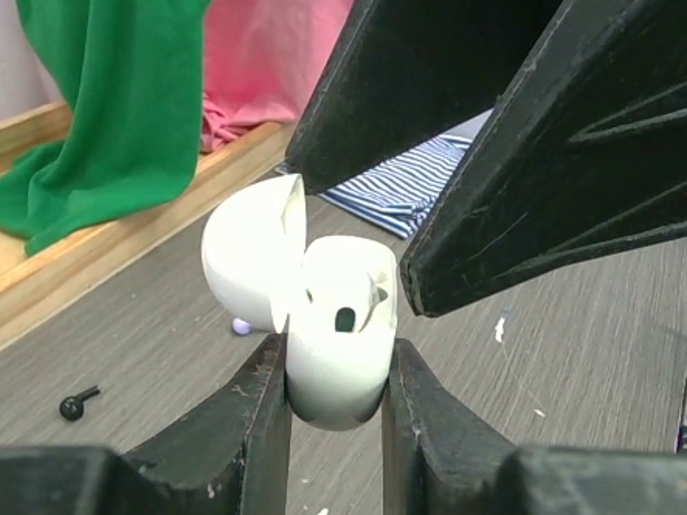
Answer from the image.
Operator: So how far away from us is pixel <599, 303> in this picture?
Robot: 56.8 cm
Operator: So how far away from us is pixel <264, 286> in this picture?
Robot: 10.8 cm
Operator: So how far away from us is pixel <560, 92> in this picture?
Robot: 9.2 cm
Operator: So how far away from us is pixel <217, 93> in this picture?
Robot: 77.4 cm
Operator: So how far away from us is pixel <47, 338> in this picture?
Robot: 46.9 cm
